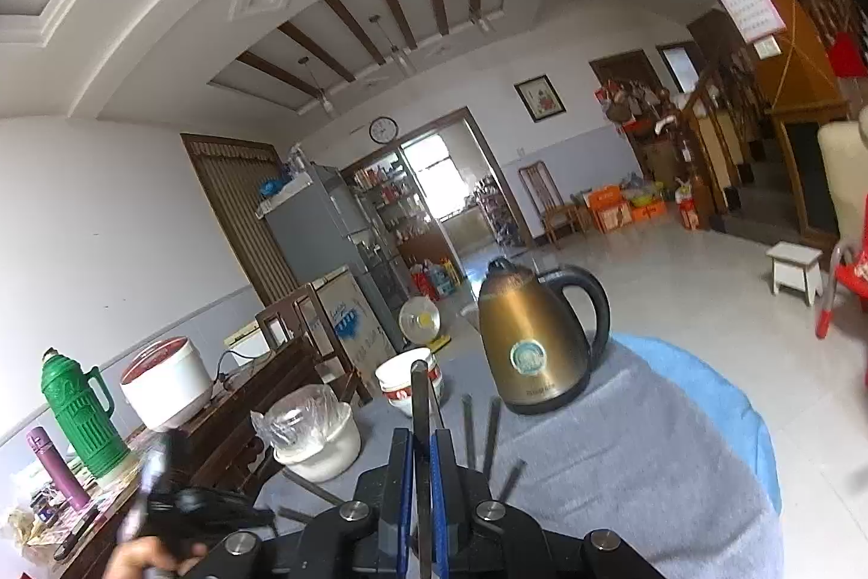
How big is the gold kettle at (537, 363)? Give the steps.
True span ≈ 21.6 cm
Opposite edges: (532, 414), (548, 271)
Apparent span = √((548 - 532)² + (414 - 271)²) = 144 px
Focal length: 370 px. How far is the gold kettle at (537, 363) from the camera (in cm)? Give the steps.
Depth = focal length · true span / apparent span = 370 · 21.6 / 144 = 55.5 cm
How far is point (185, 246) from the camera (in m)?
2.048
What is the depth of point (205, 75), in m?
1.828
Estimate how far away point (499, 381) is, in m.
0.576
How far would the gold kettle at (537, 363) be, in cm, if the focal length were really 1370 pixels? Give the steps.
Depth = focal length · true span / apparent span = 1370 · 21.6 / 144 = 205.5 cm
